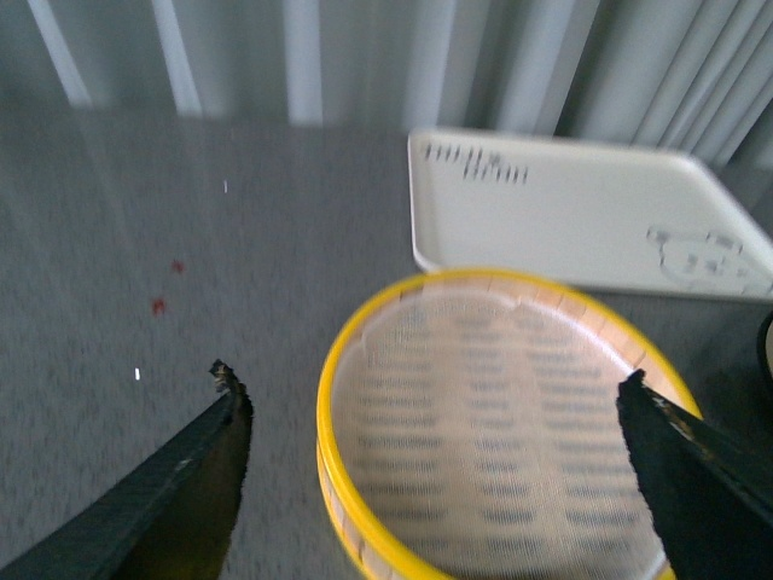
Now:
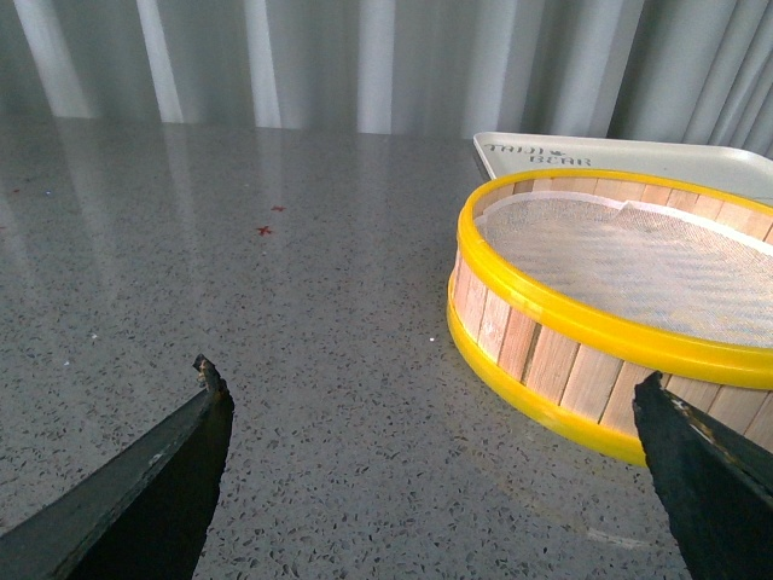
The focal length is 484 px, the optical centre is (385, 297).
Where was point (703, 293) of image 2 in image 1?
[561, 432]
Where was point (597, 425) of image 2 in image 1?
out of view
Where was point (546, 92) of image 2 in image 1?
[494, 80]
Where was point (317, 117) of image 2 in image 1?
[242, 102]
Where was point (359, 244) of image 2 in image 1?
[253, 326]
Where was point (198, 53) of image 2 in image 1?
[98, 29]
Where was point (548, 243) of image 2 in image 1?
[430, 357]
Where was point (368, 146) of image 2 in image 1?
[295, 149]
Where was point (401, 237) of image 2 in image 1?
[299, 313]
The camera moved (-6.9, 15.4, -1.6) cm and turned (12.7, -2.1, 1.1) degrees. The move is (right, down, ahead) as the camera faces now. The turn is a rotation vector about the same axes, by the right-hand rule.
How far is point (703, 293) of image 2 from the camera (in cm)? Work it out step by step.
Match in image 1: (561, 432)
Lens distortion: small
Without the rotation = (561, 432) rotated by (-12.7, 2.1, -1.1) degrees = (603, 557)
Shift in y = 557 - 293 = 264 px
Pixels from centre = 557 - 297 = 260 px
Depth = (focal length * move down - pixels from centre * move ahead) / shift = (484 * 15.4 - 260 * (-1.6)) / 264 = (7453.6 - (-416)) / 264 = 7869.6 / 264 = 29.8 cm
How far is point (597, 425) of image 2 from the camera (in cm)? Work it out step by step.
Match in image 1: out of view, so can't triangulate
Depth ~ 21.7 cm
